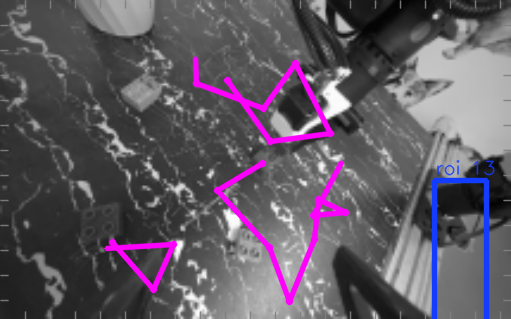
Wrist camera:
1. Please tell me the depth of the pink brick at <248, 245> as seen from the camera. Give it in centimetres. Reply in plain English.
The pink brick at <248, 245> is at a depth of 22.9 cm.
